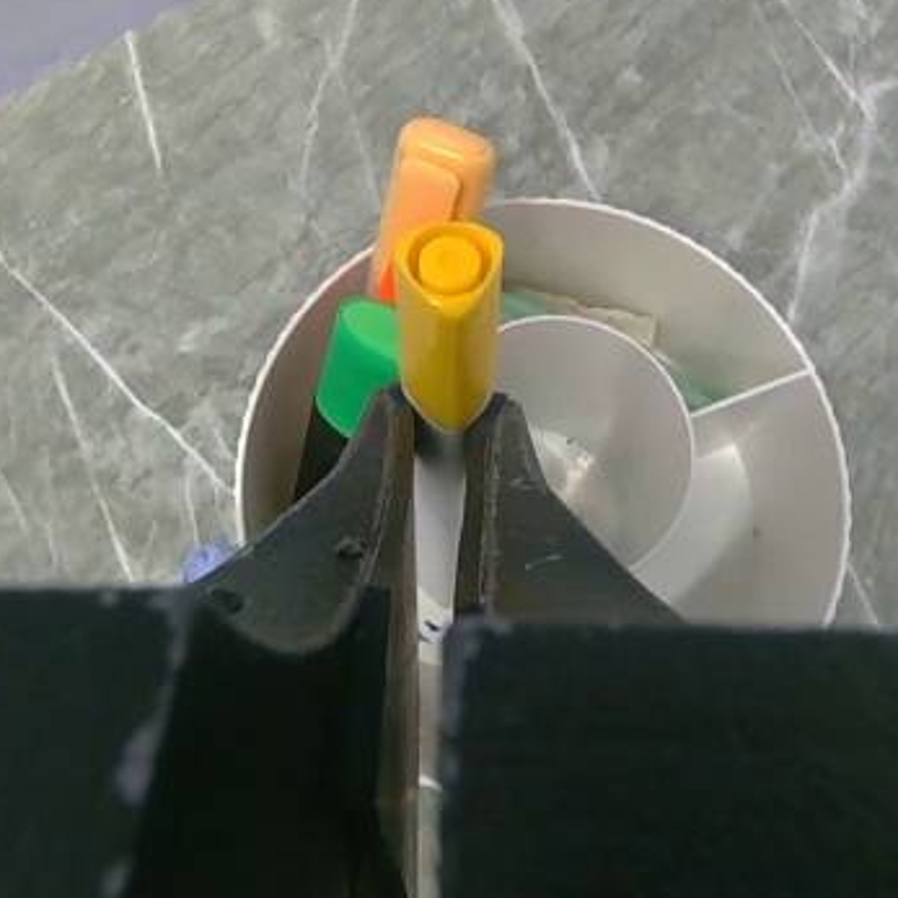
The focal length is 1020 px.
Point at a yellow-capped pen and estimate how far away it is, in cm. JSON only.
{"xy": [449, 265], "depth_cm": 11.2}
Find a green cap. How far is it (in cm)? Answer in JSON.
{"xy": [363, 358], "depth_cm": 22.5}
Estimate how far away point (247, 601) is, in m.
0.07
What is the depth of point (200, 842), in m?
0.04
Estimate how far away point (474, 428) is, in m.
0.13
